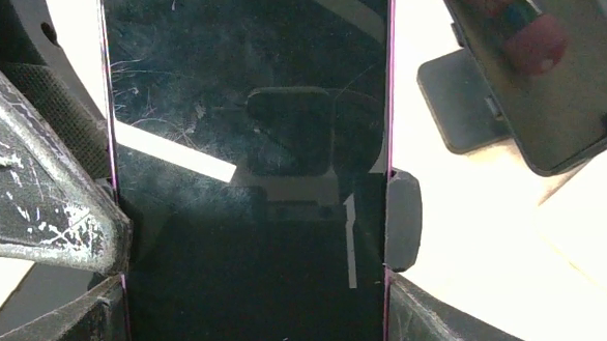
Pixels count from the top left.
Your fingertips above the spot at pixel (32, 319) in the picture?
yes

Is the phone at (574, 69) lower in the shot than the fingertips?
no

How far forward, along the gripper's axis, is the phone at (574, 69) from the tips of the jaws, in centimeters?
10.4 centimeters

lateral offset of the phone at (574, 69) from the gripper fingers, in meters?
right 0.145 meters

